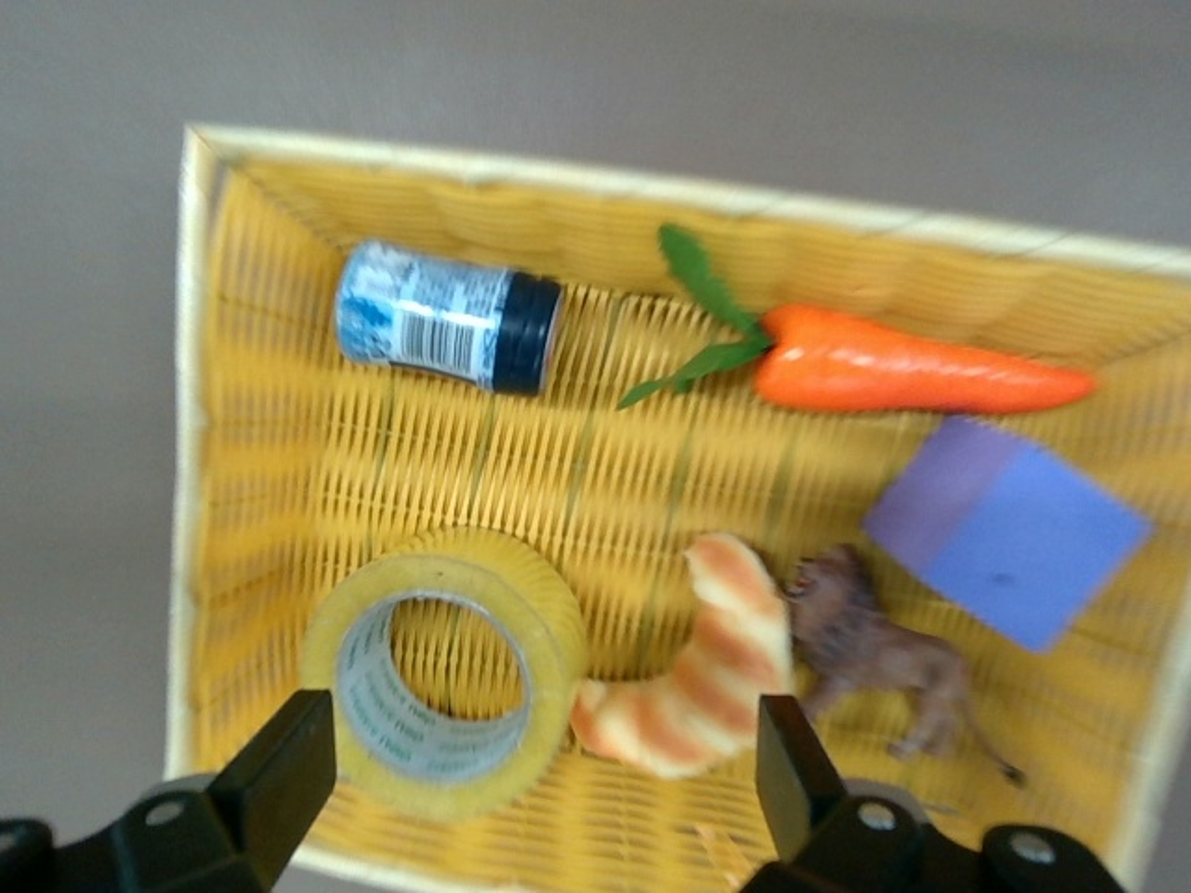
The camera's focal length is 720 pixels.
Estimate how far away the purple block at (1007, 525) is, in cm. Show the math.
Actual size ≈ 6.3 cm
Endpoints: (954, 601), (1057, 456)
Apparent size = √((1057 - 954)² + (601 - 456)²) = 178 px
Distance = focal length · actual size / apparent size = 720 · 6.3 / 178 = 25.5 cm
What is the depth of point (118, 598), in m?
0.342
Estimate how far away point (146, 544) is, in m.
0.337
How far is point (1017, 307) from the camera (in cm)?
27.9
